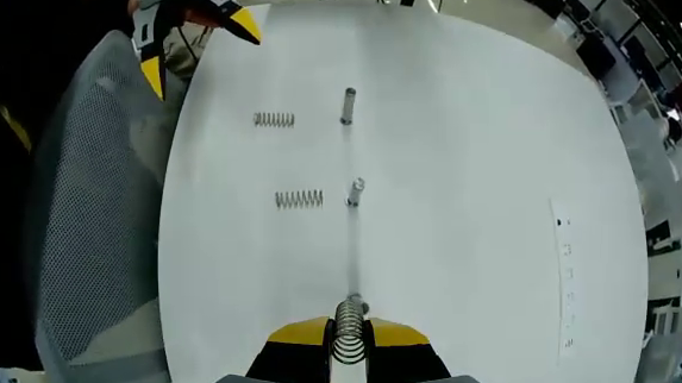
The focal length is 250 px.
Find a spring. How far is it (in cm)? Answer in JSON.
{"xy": [304, 199], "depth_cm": 27.8}
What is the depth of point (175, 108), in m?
0.296
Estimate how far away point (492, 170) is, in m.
0.312
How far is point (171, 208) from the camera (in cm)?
26.1
